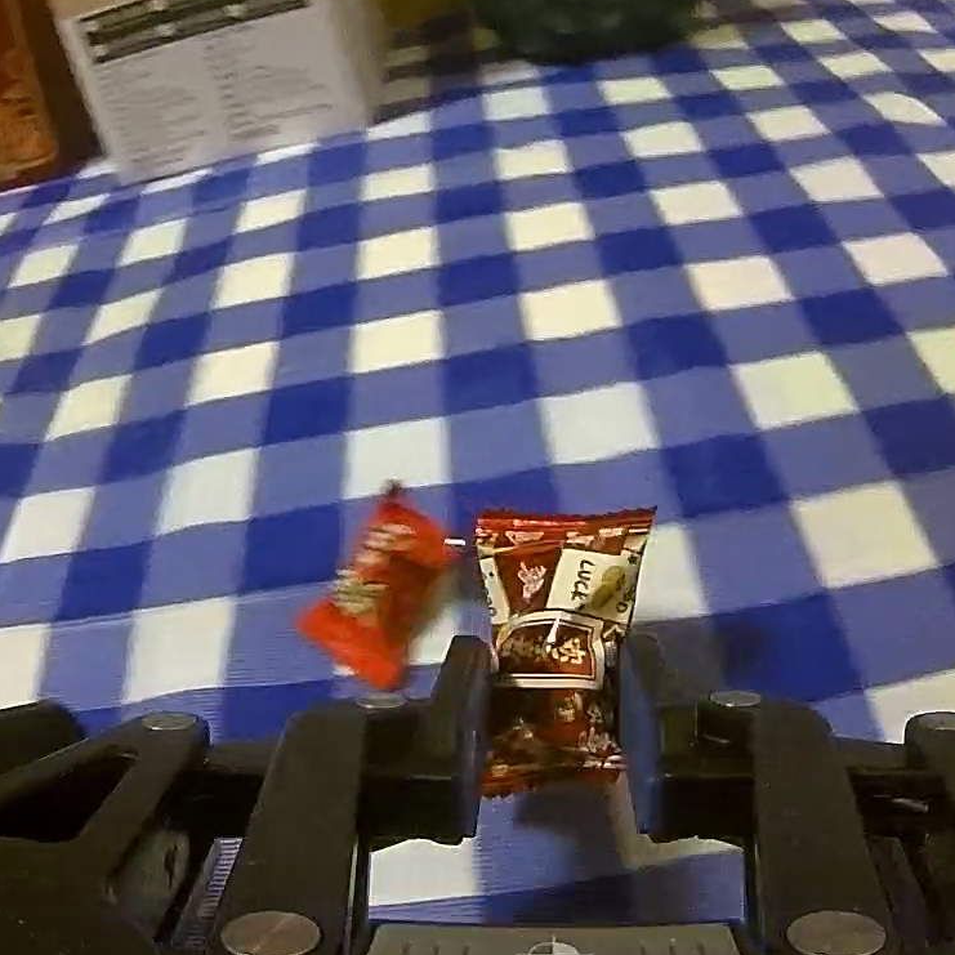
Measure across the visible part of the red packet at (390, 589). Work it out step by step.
Physical size ≈ 3.8 cm
Edges: (340, 663), (435, 524)
Size in the image = √((435 − 340)² + (663 − 524)²) = 168 px
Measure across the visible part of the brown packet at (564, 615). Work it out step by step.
Physical size ≈ 4.1 cm
Edges: (563, 516), (566, 778)
Size in the image = √((566 − 563)² + (778 − 516)²) = 262 px
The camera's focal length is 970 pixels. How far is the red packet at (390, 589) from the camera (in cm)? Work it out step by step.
Depth = focal length × physical size / size in the image = 970 × 3.8 / 168 = 21.9 cm
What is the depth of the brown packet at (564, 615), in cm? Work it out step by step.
Depth = focal length × physical size / size in the image = 970 × 4.1 / 262 = 15.2 cm
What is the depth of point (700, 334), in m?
0.29
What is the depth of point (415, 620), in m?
0.21
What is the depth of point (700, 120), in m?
0.40
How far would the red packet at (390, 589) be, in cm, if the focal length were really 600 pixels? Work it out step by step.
Depth = focal length × physical size / size in the image = 600 × 3.8 / 168 = 13.6 cm
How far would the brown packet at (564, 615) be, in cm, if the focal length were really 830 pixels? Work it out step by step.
Depth = focal length × physical size / size in the image = 830 × 4.1 / 262 = 13.0 cm
